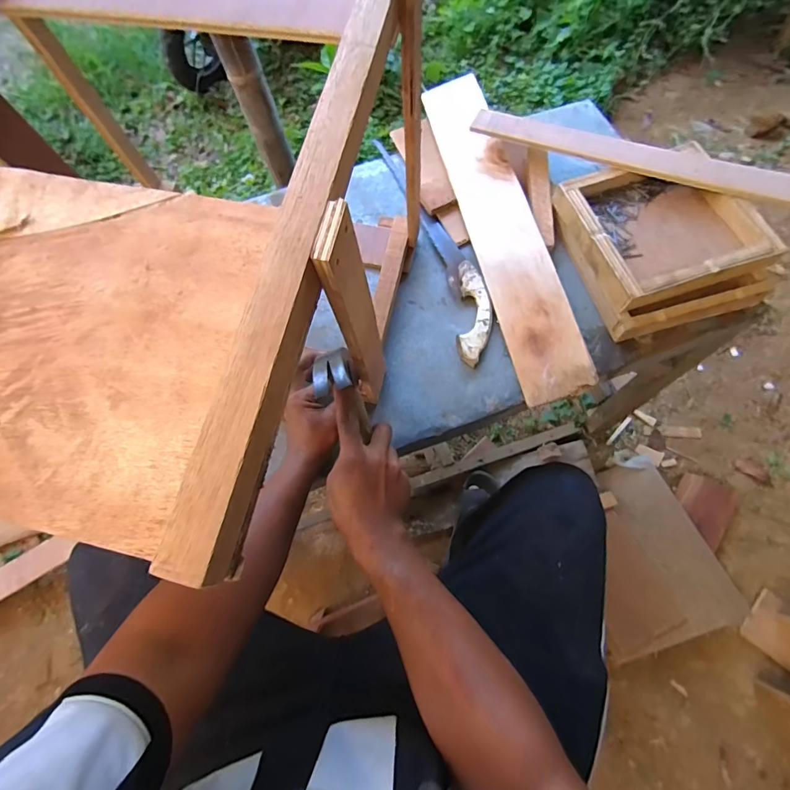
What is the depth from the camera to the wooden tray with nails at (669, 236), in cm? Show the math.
Edge pixels: (578, 274), (768, 223)
Physical span across the view ≈ 29.3 cm
Apparent span = √((768 - 578)² + (274 - 223)²) = 197 px
Focal length ≈ 410 px
Depth = focal length · physical span / apparent span = 410 · 29.3 / 197 = 61.0 cm
